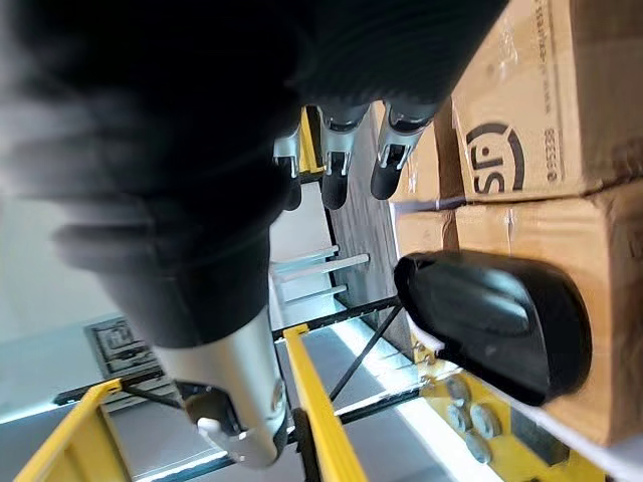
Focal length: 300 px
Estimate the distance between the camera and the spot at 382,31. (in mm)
64 millimeters

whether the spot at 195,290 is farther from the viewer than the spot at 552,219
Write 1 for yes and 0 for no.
0

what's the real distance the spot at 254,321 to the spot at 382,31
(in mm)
72 millimeters

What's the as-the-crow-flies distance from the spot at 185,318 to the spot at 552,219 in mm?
392 millimeters

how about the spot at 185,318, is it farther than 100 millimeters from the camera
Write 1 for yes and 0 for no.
0

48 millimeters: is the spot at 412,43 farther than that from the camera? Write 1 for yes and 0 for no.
1

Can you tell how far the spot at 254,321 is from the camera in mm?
78 millimeters

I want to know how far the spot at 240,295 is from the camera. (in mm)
72 millimeters

